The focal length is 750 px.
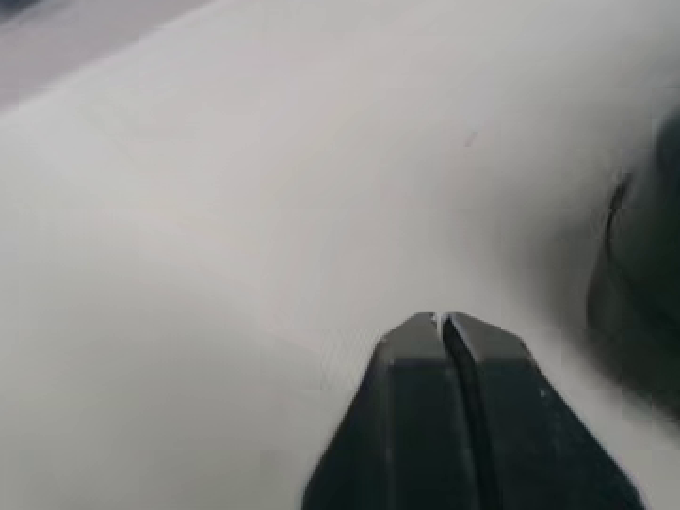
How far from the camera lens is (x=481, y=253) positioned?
184mm

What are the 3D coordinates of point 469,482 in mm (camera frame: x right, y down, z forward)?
(11, 19, 60)

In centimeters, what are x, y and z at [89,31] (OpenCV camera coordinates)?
(-8.5, -7.6, 26.3)

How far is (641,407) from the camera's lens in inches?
6.42

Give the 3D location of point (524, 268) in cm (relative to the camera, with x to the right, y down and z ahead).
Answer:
(4.5, 0.3, 18.2)

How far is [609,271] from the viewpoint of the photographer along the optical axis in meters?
0.165

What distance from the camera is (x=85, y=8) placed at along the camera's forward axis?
10.67 inches

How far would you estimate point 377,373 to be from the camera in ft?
0.244

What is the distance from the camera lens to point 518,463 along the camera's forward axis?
0.062 meters

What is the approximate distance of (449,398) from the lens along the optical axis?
0.069 meters

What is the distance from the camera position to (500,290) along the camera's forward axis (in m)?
0.178

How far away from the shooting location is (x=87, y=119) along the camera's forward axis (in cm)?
23.2
